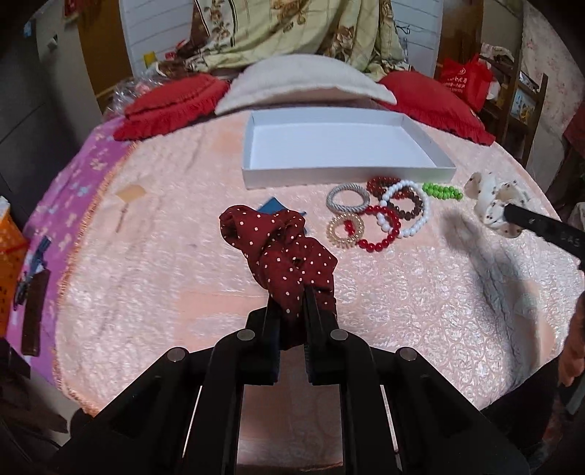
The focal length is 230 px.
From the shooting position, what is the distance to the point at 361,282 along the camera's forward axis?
210 millimetres

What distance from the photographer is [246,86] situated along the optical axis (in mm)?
435

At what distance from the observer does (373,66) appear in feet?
2.663

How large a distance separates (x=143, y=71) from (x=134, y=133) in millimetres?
809

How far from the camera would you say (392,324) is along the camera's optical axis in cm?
18.2

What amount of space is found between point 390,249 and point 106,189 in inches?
19.56

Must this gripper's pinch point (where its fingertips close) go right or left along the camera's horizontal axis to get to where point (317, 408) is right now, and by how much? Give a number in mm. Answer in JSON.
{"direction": "right", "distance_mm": 23}

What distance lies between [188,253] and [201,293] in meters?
0.055

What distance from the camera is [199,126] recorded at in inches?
16.91

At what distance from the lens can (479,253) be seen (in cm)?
22.0

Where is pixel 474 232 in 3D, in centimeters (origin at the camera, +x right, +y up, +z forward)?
(26.1, 0.9, 24.0)

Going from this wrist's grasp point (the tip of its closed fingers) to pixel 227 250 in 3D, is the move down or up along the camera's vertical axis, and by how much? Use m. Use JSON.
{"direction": "up", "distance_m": 0.023}

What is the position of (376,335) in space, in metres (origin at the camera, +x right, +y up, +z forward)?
(0.077, -0.086, 0.178)

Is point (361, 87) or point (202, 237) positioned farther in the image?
point (361, 87)

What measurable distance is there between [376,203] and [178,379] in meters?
0.282

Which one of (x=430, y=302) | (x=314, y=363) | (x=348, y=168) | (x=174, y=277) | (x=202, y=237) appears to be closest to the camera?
(x=314, y=363)

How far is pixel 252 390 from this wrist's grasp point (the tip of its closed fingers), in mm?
97

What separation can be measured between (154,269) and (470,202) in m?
0.460

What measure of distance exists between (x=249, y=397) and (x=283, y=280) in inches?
4.57

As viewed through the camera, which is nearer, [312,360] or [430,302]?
[312,360]

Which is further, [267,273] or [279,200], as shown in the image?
[279,200]

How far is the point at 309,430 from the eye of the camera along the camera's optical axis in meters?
0.131

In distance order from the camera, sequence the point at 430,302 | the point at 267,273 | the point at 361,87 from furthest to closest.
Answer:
the point at 361,87 → the point at 430,302 → the point at 267,273

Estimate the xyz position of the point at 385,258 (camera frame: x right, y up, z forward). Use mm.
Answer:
(103, -21, 225)

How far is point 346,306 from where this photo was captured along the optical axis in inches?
7.74

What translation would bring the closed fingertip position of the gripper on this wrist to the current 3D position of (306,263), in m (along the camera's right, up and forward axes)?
(0.010, 0.021, 0.001)

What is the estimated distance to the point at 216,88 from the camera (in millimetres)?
452
